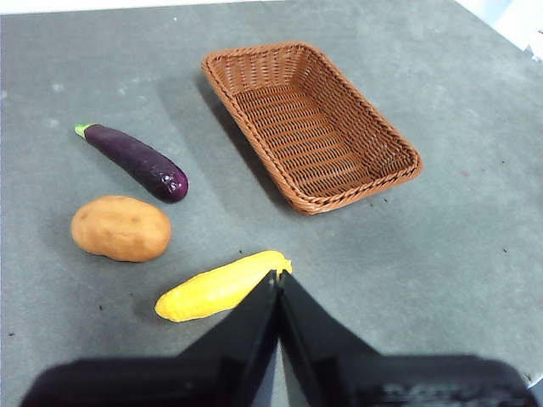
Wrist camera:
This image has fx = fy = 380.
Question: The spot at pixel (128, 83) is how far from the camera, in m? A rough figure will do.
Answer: approx. 0.57 m

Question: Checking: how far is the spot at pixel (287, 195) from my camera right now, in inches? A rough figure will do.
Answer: approx. 16 in

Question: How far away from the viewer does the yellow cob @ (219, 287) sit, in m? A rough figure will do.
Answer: approx. 0.36 m

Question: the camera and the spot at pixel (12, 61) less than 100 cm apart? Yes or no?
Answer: yes

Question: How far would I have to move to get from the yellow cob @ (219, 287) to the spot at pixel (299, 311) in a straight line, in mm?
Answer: approx. 273 mm

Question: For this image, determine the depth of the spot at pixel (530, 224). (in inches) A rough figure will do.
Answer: approx. 22 in

